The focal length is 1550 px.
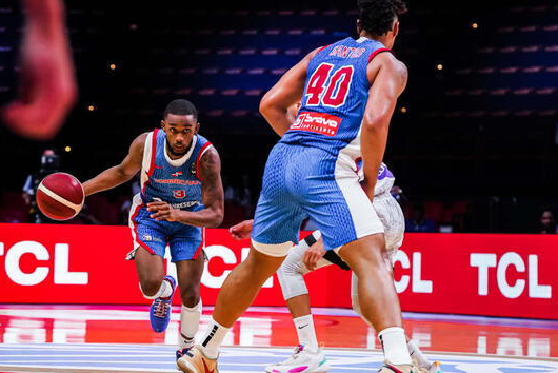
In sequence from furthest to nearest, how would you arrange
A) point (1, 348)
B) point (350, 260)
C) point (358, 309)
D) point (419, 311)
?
point (419, 311)
point (1, 348)
point (358, 309)
point (350, 260)

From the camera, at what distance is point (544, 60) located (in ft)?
82.2

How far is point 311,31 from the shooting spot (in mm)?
26190

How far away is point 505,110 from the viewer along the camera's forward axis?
25.2 metres

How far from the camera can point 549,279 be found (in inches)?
611

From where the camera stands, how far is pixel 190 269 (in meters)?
8.89

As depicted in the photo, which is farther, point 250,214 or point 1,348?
point 250,214

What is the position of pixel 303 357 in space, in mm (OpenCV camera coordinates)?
(126, 871, 7880)

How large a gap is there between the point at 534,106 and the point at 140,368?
17.3 metres

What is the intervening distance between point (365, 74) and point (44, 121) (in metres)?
3.87

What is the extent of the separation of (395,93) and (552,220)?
13.4 m

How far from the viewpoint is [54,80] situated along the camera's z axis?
2.67 metres

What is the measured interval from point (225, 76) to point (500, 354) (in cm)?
1640

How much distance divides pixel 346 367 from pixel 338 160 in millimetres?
2961

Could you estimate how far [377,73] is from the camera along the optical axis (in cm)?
640

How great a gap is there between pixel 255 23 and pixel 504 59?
4429mm

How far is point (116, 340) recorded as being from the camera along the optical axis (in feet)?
36.7

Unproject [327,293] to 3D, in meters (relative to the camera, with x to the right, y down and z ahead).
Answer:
(0.55, 1.19, 17.26)

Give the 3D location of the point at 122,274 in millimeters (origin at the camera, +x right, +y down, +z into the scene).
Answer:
(-1718, 966, 17038)

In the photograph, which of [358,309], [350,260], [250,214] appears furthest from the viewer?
[250,214]

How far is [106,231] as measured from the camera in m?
17.1

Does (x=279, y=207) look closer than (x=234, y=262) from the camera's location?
Yes
